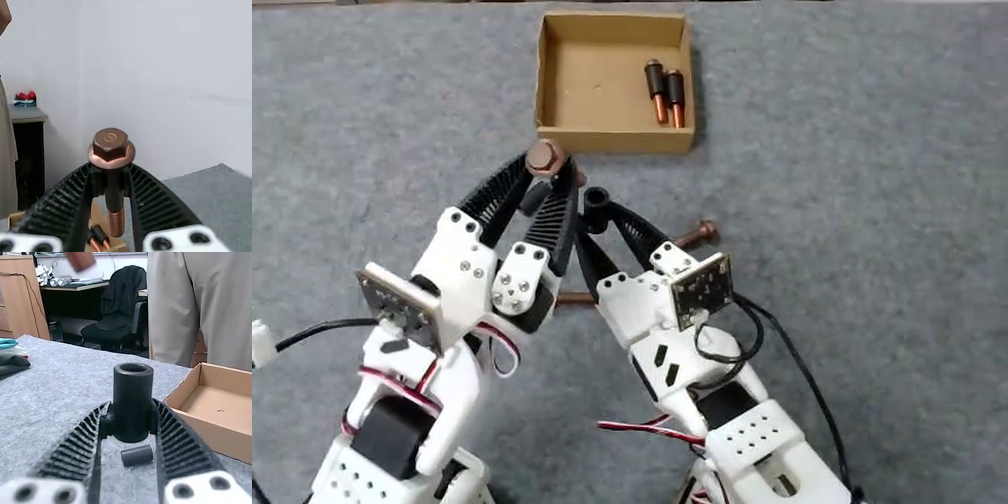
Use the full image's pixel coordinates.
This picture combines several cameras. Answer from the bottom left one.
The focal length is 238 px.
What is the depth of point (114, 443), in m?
0.293
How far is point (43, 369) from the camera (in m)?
0.502
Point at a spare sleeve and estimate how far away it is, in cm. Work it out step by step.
Location: (136, 454)
Edges: (121, 460), (152, 453)
Size in pixels = sqrt((152 - 121)^2 + (460 - 453)^2) = 32 px
Physical size: about 3.4 cm
Distance = focal length * physical size / size in pixels = 238 * 3.4 / 32 = 25.3 cm
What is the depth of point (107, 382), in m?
0.430
